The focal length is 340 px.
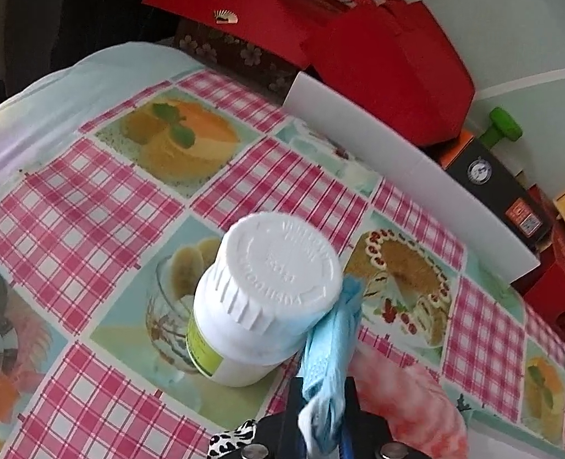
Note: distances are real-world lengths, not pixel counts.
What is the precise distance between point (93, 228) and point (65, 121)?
0.424 feet

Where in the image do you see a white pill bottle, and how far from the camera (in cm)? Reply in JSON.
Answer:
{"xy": [258, 297], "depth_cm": 11.5}

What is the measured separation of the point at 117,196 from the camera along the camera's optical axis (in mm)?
233

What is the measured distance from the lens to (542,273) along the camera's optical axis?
398 mm

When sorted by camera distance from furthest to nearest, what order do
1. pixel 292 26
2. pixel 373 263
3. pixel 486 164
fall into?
pixel 292 26 > pixel 486 164 > pixel 373 263

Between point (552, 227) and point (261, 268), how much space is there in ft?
1.443

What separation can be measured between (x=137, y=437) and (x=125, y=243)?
0.125 meters

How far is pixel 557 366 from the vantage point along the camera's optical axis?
304 mm

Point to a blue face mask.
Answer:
[333,341]

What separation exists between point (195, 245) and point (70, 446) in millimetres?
155

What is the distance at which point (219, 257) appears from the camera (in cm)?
12.6

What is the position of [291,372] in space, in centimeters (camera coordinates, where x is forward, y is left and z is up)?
(20.3, -0.5, -9.1)

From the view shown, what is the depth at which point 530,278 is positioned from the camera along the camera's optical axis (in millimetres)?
420

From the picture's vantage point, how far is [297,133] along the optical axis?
13.67 inches

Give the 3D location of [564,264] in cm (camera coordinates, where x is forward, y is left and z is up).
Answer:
(39.7, -44.4, -3.0)

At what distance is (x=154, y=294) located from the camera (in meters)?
0.203

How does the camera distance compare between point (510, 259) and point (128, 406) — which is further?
point (510, 259)

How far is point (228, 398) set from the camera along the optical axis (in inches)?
7.09

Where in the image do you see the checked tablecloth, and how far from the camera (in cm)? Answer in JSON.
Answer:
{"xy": [88, 231], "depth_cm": 20.6}

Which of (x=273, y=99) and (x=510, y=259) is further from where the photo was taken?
(x=273, y=99)
